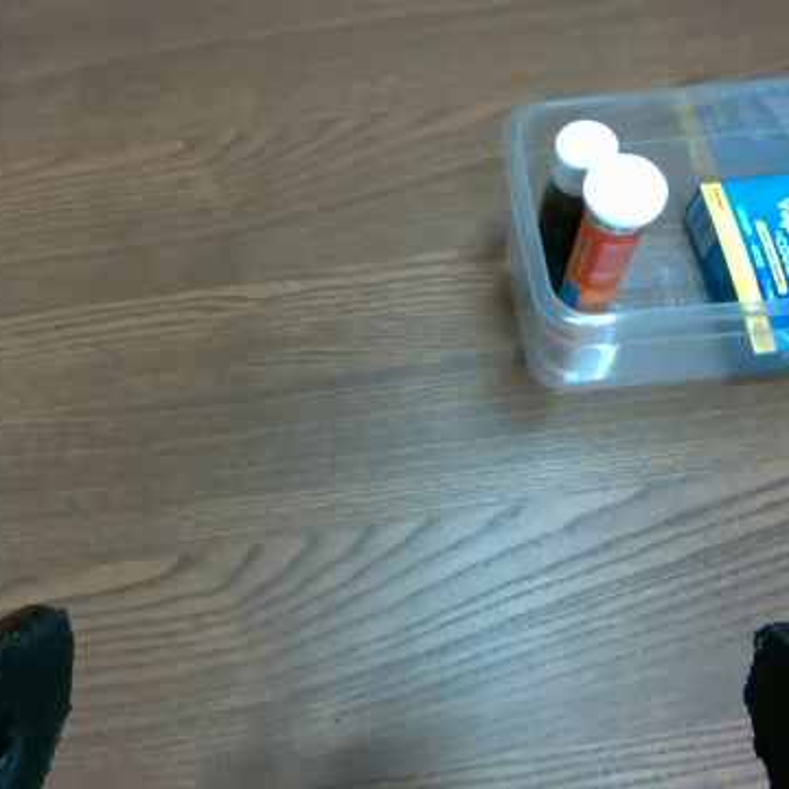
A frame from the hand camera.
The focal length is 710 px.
Query: I need the container at pixel (739,130) at the dark bottle. Do I move it left or right in the picture?
Result: Left.
Query: Is the white cap at pixel (627,185) too wide to be grasped by fingers that can open only to 50 mm?
Result: Nope.
Query: where is the container at pixel (739,130) relative to the white cap at pixel (627,185) in camera left/right, up/down, forward/back terms?
Result: Right: 91 mm, up: 59 mm, forward: 94 mm.
